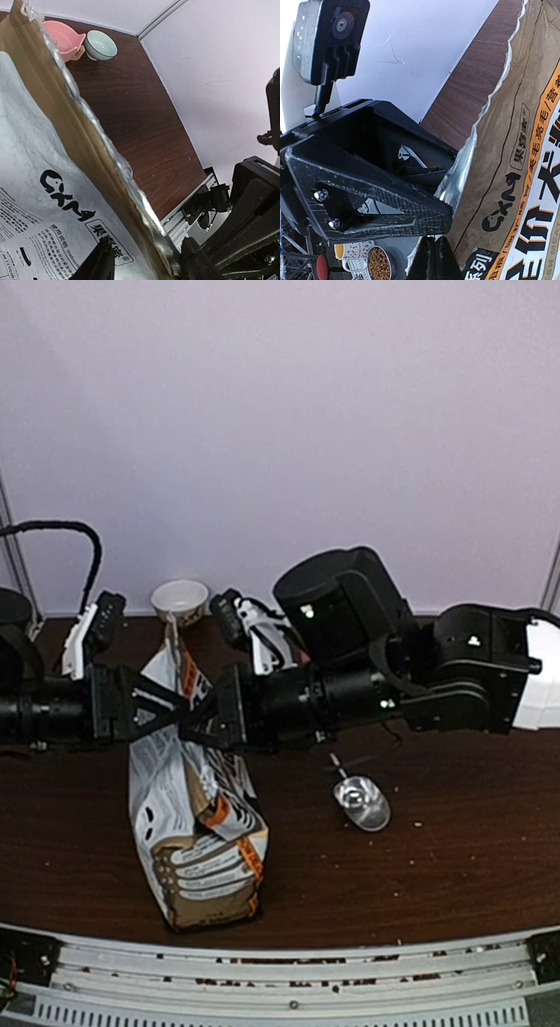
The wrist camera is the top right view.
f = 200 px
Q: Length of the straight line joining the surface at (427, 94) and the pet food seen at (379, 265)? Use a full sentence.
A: The direct distance between the surface at (427, 94) and the pet food seen at (379, 265) works out to 552 mm.
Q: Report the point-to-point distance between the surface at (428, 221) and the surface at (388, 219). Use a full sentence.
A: The surface at (428, 221) and the surface at (388, 219) are 22 mm apart.
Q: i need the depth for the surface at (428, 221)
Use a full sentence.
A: The surface at (428, 221) lies at roughly 83 mm from the camera.
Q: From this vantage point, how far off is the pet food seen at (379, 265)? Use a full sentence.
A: The camera sees the pet food seen at (379, 265) at a depth of 494 mm.
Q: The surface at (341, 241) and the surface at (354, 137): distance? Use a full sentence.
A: The actual distance between the surface at (341, 241) and the surface at (354, 137) is close to 67 mm.
